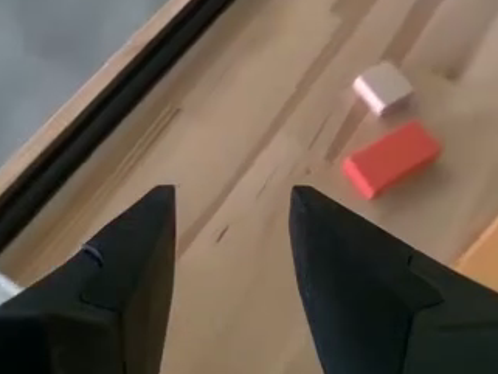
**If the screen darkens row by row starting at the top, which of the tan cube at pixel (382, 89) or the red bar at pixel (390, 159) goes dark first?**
the tan cube

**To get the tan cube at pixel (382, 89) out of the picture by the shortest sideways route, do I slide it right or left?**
right

